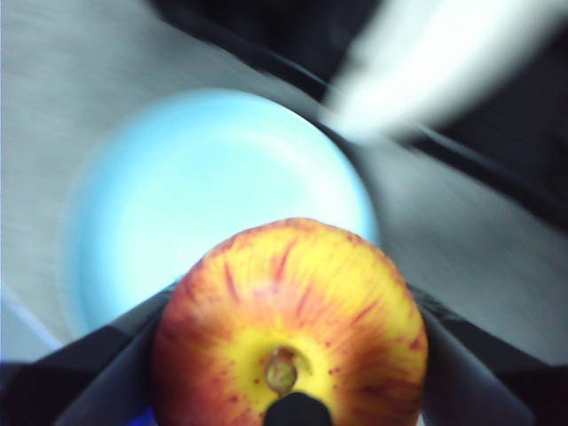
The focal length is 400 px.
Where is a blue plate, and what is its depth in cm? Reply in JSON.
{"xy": [209, 164], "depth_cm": 28.3}
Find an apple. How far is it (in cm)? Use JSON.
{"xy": [295, 306], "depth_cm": 8.6}
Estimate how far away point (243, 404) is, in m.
0.087
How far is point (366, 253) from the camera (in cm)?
9.4
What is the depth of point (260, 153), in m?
0.276
